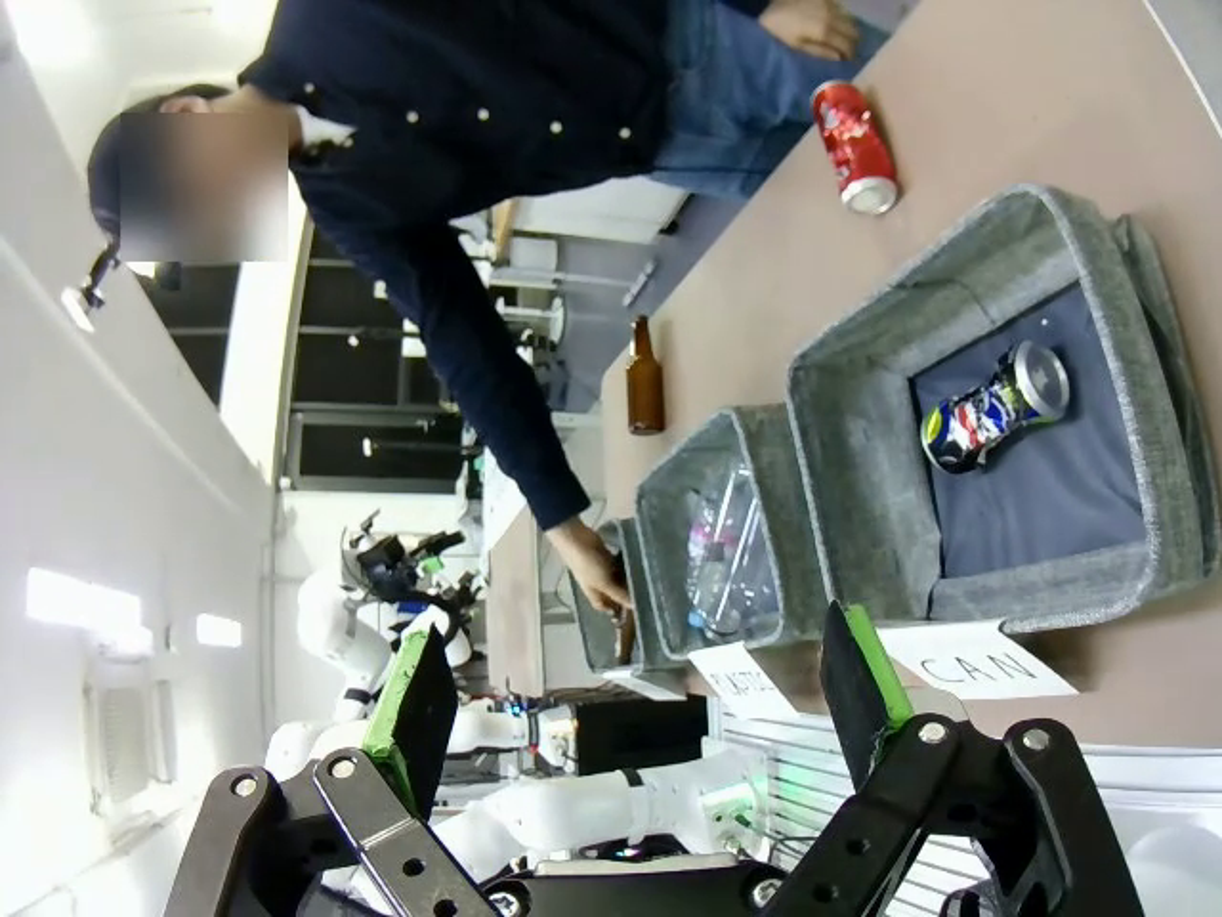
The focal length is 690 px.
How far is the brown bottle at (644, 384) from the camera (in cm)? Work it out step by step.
Physical size ≈ 19.3 cm
Edge pixels: (642, 317), (647, 434)
Size in pixels = √((647 - 642)² + (434 - 317)²) = 117 px
Distance = focal length × physical size / size in pixels = 690 × 19.3 / 117 = 113.8 cm
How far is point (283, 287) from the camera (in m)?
4.899
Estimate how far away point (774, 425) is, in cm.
61.5
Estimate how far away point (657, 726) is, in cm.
201.7
